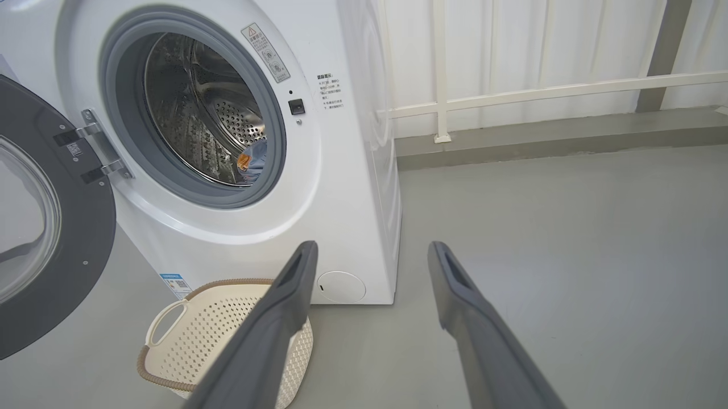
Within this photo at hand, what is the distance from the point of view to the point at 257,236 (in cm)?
56.7

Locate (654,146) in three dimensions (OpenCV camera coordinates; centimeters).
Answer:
(108.4, -21.2, 99.4)

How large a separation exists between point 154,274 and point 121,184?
17.73 inches

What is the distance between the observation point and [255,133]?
76.4cm

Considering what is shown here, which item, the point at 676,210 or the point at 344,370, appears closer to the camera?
the point at 344,370

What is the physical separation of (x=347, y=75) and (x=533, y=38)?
1019 millimetres

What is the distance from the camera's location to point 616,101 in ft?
3.721

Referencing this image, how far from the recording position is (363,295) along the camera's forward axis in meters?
0.608

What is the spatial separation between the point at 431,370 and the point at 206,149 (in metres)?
0.724

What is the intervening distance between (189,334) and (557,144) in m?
1.302

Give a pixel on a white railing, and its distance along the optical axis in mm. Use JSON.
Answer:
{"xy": [540, 94], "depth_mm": 1078}

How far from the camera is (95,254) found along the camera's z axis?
489 millimetres

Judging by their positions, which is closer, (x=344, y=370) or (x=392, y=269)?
(x=344, y=370)

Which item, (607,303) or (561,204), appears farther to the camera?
(561,204)

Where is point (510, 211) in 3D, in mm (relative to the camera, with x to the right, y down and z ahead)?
(440, 27, 838)

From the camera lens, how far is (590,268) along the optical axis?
61.3 centimetres

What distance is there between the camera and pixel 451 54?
107.3 cm

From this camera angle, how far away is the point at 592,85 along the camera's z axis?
1.052m

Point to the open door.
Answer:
(50,227)
